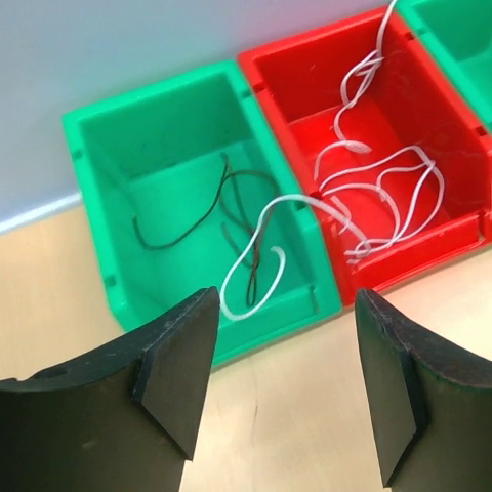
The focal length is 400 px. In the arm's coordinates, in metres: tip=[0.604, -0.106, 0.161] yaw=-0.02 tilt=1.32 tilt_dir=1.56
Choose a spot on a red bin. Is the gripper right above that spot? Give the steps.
Red bin: at (412, 107)
Going straight down, the gripper lands at: (300, 360)
Gap right in the image ≈ 0.086 m
Gap up in the image ≈ 0.172 m
Image right, in the arm's axes = (cos(yaw), sin(yaw)) = (cos(-0.02), sin(-0.02)) = (1.000, -0.020)
Image up, in the arm's axes = (-sin(yaw), cos(yaw)) = (0.020, 1.000)
Move = gap right × image right + gap up × image up = 0.086 × (1.000, -0.020) + 0.172 × (0.020, 1.000) = (0.089, 0.170) m
Target = tip + move = (0.604, -0.106) + (0.089, 0.170) = (0.693, 0.064) m
Distance to move = √(0.089² + 0.170²) = 0.192 m
Lined up (within 0.02 m)? 0.192 ≥ 0.02, so no
